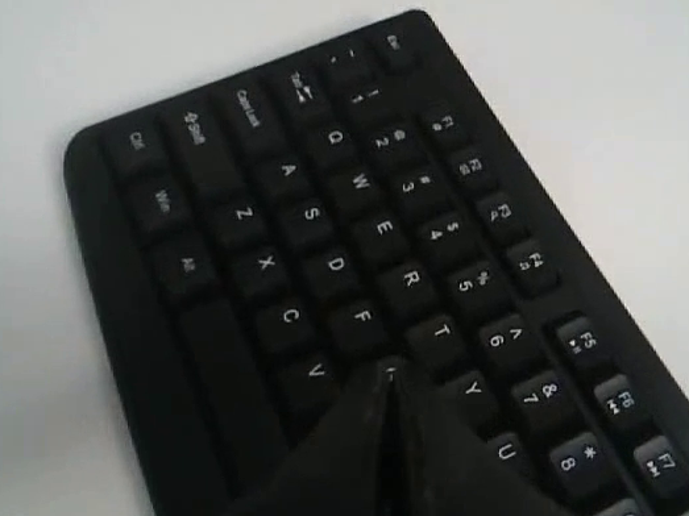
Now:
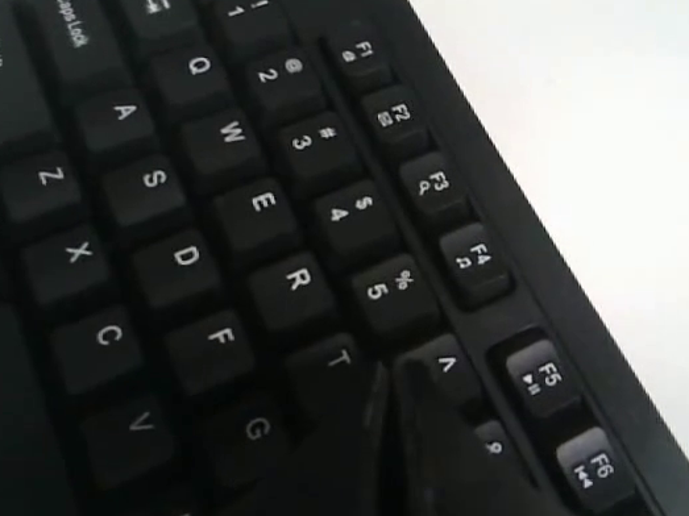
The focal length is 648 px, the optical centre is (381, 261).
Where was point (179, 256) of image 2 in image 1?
[332, 264]
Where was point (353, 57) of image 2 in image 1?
[440, 127]
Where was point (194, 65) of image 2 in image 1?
[332, 136]
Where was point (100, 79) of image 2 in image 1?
[270, 148]
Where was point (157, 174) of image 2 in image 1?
[313, 210]
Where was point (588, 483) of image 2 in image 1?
[616, 411]
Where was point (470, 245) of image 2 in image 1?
[529, 254]
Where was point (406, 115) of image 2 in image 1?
[479, 166]
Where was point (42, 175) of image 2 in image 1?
[238, 213]
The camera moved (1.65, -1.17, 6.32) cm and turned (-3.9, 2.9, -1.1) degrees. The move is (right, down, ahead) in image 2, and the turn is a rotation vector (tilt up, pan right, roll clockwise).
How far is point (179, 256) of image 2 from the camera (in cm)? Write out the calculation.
Same point in image 1: (332, 264)
Lens distortion: small
Corrected for the turn = (332, 264) rotated by (3.9, -2.9, 1.1) degrees = (299, 218)
Disparity in x = 299 - 179 = 120 px
Pixels from centre = 299 - 381 = -82 px
Depth = (focal length * move right - pixels from centre * move ahead) / disparity = (648 * 1.65 - (-82) * 6.32) / 120 = (1069.2 - (-518.24)) / 120 = 1587.44 / 120 = 13.2 cm
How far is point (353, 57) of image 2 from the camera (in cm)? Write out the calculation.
Same point in image 1: (440, 127)
Lens distortion: small
Corrected for the turn = (440, 127) rotated by (3.9, -2.9, 1.1) degrees = (411, 82)
Disparity in x = 411 - 353 = 58 px
Pixels from centre = 411 - 381 = 30 px
Depth = (focal length * move right - pixels from centre * move ahead) / disparity = (648 * 1.65 - 30 * 6.32) / 58 = (1069.2 - 189.6) / 58 = 879.6 / 58 = 15.2 cm
